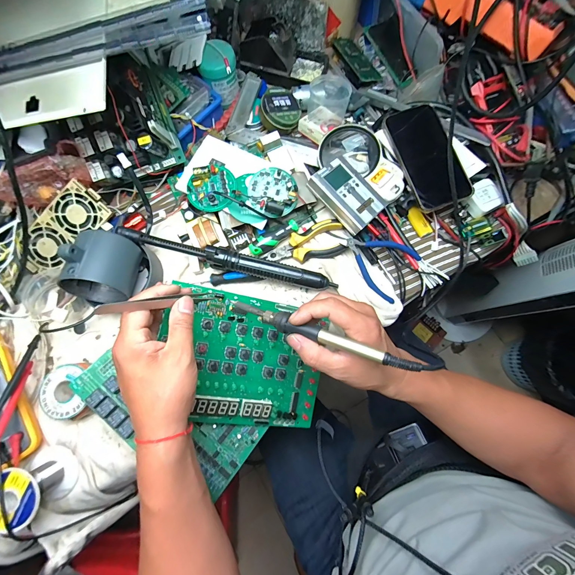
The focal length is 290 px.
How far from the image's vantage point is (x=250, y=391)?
1.218 ft

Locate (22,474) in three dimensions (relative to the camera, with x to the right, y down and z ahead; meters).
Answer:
(-0.298, 0.210, 0.321)

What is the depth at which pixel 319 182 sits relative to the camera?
0.405m

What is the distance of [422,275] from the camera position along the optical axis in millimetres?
441

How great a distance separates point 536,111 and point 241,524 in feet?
4.237

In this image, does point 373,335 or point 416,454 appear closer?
point 373,335

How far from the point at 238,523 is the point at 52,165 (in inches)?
44.09

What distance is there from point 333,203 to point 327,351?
0.218 meters

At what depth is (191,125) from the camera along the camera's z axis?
1.448 feet

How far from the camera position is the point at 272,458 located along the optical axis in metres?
0.501

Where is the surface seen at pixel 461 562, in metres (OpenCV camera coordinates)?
(0.156, 0.246, 0.263)

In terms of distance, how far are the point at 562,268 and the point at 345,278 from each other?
582mm

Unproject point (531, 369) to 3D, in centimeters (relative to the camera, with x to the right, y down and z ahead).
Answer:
(71.6, 23.9, 85.8)

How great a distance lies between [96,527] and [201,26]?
24.17 inches

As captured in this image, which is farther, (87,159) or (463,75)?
(463,75)

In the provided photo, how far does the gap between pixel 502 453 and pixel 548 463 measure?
0.038m

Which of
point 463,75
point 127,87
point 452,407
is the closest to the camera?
point 452,407

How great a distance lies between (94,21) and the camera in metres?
0.293

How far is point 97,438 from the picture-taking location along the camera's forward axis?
1.263 ft

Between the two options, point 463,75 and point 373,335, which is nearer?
point 373,335

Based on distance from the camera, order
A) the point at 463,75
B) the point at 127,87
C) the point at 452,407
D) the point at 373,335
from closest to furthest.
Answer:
1. the point at 373,335
2. the point at 452,407
3. the point at 127,87
4. the point at 463,75

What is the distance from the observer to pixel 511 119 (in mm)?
415

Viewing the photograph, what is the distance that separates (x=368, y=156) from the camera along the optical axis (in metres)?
0.465
